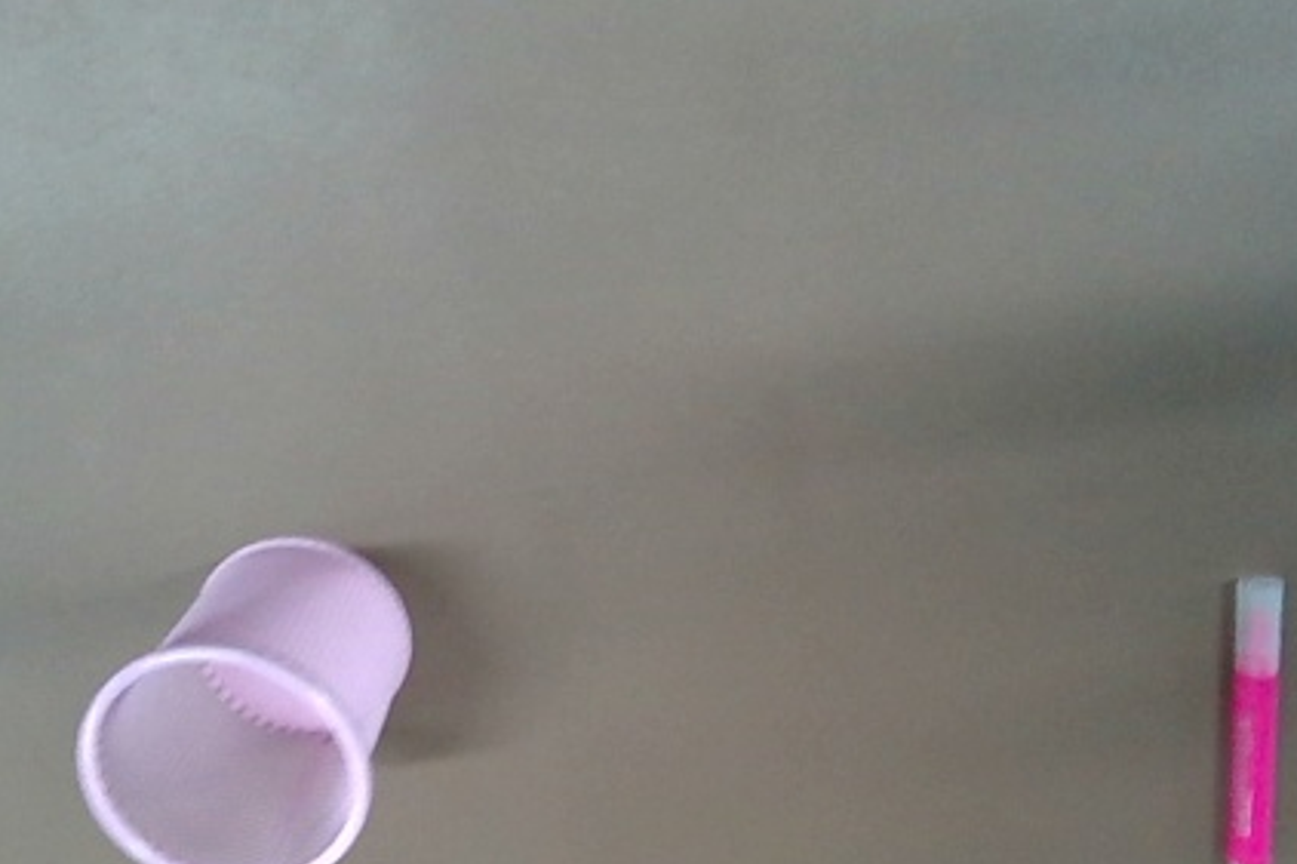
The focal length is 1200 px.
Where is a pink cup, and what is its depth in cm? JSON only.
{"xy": [222, 751], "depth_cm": 44.1}
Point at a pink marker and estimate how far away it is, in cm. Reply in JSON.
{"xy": [1258, 598], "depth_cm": 43.6}
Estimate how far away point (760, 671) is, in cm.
45.9
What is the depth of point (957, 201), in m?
0.387
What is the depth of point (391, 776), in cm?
48.3
